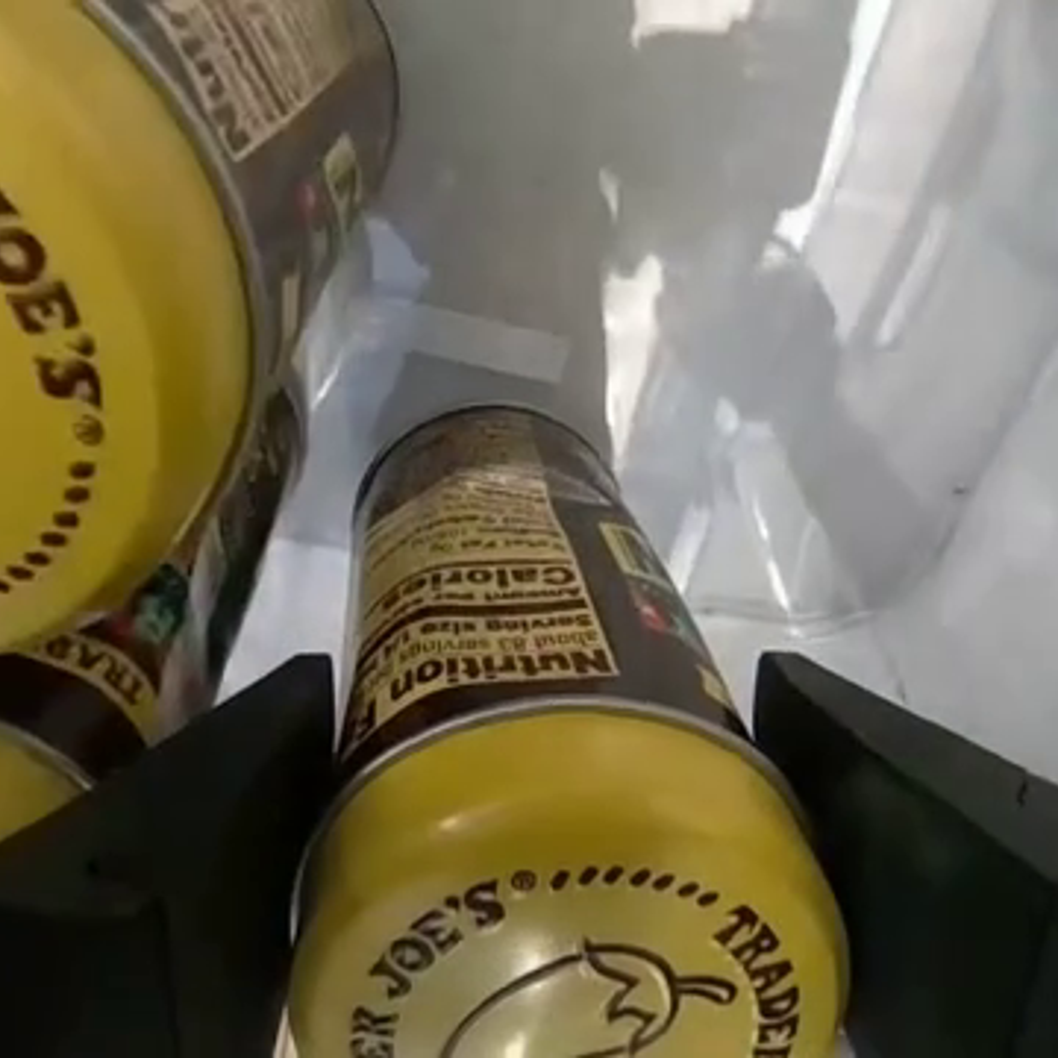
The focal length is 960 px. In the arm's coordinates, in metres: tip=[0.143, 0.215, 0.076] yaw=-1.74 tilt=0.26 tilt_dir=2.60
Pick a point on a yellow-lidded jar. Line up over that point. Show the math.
Yellow-lidded jar: pixel (530, 794)
Spot straight below the gripper: (561, 462)
Offset right in the image ≈ -0.003 m
Offset up in the image ≈ 0.022 m (measured in the arm's xy plane; from this camera angle, the point appears below the landing spot)
Image right, in the arm's axes = (cos(yaw), sin(yaw)) = (cos(-1.74), sin(-1.74)) = (-0.168, -0.986)
Image up, in the arm's axes = (-sin(yaw), cos(yaw)) = (0.986, -0.168)
Move = offset right × image right + offset up × image up = -0.003 × (-0.168, -0.986) + 0.022 × (0.986, -0.168) = (0.022, -0.001) m
Goal = tip + move = (0.143, 0.215) + (0.022, -0.001) = (0.165, 0.214) m
Distance to move = √(0.022² + (-0.001)²) = 0.022 m
Lined up before the move (within 0.02 m)? 0.022 ≥ 0.02, so no
